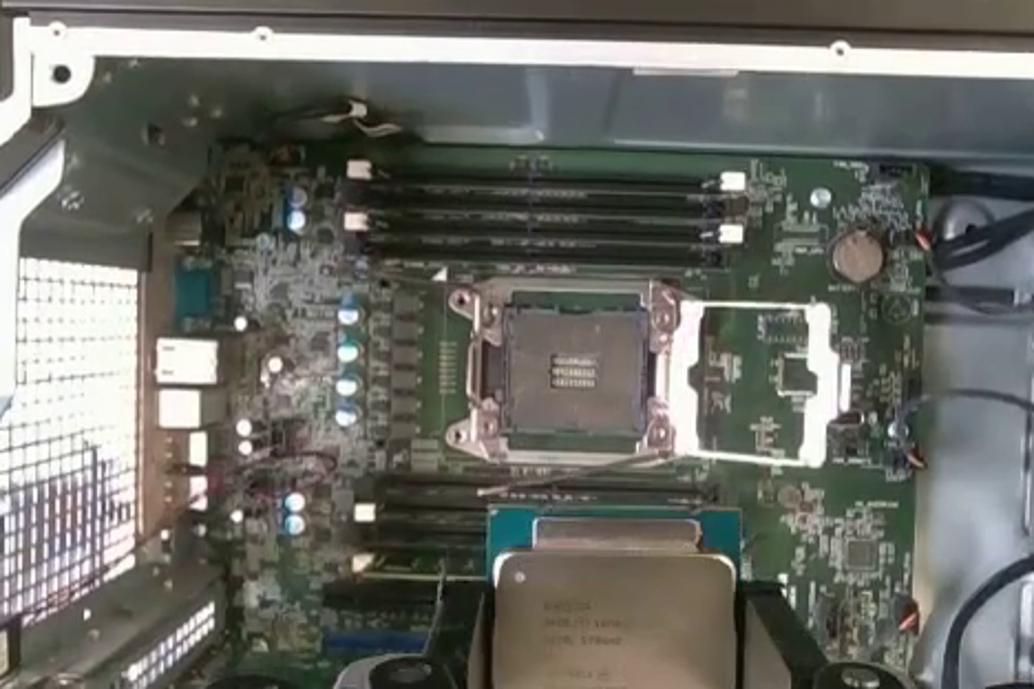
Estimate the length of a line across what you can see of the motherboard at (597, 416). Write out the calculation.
True span ≈ 27.5 cm
Edge pixels: (226, 416), (893, 416)
Apparent span = 893 - 226 = 667 px
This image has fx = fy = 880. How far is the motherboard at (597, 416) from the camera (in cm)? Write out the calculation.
Depth = focal length · true span / apparent span = 880 · 27.5 / 667 = 36.3 cm
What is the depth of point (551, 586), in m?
0.155
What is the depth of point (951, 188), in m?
0.371
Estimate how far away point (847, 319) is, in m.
0.359
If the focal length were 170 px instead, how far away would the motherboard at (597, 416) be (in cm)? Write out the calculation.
Depth = focal length · true span / apparent span = 170 · 27.5 / 667 = 7.0 cm
